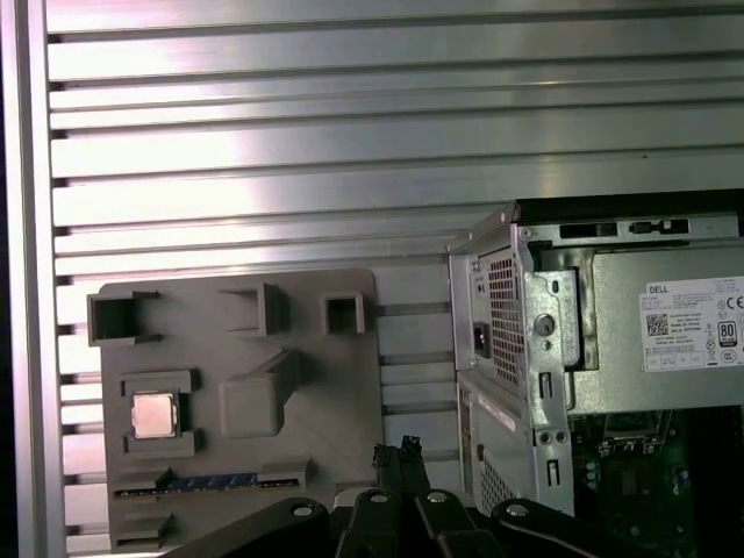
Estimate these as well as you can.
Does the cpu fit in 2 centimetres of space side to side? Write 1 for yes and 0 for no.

0

